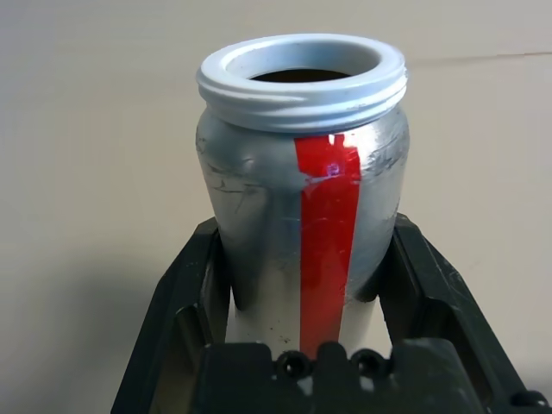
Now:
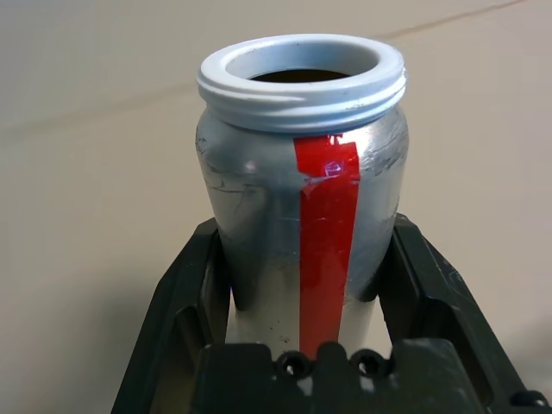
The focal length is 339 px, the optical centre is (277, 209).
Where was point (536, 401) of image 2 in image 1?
on the gripper
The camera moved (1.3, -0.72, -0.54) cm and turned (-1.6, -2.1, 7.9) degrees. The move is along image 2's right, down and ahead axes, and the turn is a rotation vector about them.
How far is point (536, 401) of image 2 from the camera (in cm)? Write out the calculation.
Same point in image 1: it moves with the camera, so can't triangulate
Depth ≈ 5.6 cm
